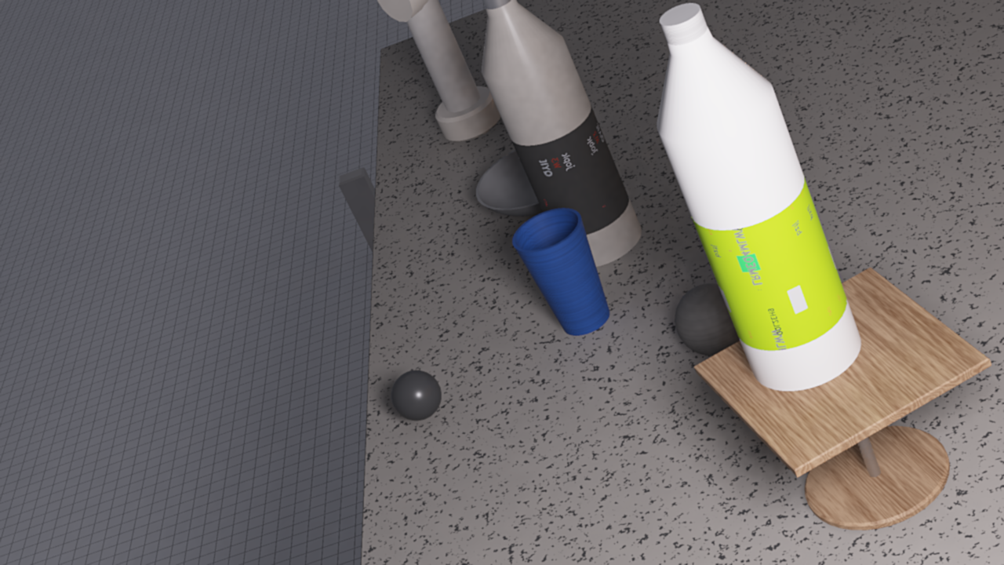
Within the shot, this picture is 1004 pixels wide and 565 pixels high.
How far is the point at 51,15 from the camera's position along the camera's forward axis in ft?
20.403

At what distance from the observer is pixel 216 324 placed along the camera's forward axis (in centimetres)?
403.8

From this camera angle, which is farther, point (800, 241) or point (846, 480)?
point (846, 480)

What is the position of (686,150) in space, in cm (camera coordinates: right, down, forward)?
(13.2, -9.4, 133.6)

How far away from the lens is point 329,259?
13.399ft

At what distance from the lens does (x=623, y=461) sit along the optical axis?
1.659 meters

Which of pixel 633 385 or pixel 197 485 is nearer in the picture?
pixel 633 385

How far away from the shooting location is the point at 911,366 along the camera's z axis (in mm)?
1411

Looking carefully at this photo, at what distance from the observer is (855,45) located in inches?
83.29

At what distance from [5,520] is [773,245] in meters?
2.668

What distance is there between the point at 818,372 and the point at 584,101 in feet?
1.743

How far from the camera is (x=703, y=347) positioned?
1.705 meters

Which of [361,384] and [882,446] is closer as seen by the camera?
[882,446]

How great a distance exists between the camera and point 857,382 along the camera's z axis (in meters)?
1.420

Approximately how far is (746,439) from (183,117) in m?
3.652

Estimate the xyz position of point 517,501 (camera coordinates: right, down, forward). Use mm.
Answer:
(14, 195, 1669)

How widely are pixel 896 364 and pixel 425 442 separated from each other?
1.768 ft

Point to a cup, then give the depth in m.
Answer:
[564,269], 1.797 m
